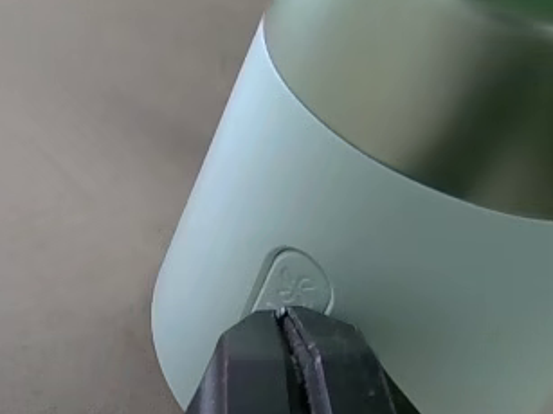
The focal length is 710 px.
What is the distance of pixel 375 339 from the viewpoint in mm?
97

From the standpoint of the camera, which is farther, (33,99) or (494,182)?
(33,99)

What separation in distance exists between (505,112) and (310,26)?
0.027 metres

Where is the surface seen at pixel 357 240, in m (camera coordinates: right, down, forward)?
(0.011, 0.004, 0.094)

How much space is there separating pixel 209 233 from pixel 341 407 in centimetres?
4.7

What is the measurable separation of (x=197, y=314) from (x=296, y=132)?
0.036 meters

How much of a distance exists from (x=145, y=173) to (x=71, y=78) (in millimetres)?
43

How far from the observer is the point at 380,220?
0.092 m

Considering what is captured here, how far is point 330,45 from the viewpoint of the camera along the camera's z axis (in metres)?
0.091

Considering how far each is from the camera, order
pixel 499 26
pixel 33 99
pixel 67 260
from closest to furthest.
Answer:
pixel 499 26 → pixel 67 260 → pixel 33 99

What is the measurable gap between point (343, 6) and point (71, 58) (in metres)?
0.130

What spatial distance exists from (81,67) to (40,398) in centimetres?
11.0

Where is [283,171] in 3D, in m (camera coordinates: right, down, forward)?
(0.001, -0.005, 0.098)

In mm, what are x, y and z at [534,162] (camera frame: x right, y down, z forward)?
(31, -5, 86)

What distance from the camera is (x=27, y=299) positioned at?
130 millimetres

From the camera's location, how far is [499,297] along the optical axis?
3.74 inches

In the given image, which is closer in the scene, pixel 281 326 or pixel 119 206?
pixel 281 326

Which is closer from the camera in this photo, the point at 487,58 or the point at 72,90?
the point at 487,58

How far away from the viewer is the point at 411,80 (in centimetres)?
8.6

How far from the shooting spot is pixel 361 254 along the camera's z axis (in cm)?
9.4

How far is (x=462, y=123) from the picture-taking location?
0.085 m

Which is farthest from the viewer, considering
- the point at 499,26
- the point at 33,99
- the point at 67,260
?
the point at 33,99

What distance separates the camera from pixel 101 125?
0.179 m
